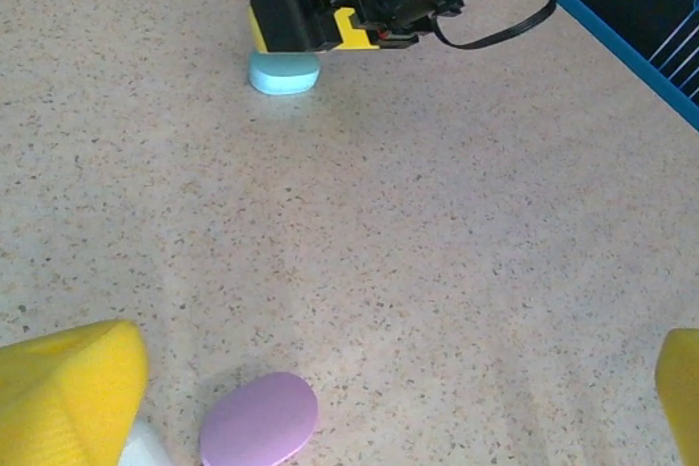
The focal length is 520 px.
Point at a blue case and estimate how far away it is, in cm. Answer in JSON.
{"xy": [283, 73], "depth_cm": 41.4}
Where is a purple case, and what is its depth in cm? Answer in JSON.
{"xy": [258, 425], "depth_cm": 25.1}
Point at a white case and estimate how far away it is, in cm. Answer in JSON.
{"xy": [143, 461], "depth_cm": 23.1}
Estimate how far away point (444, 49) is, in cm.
55.2
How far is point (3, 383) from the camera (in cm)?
6.7
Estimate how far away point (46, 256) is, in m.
0.292
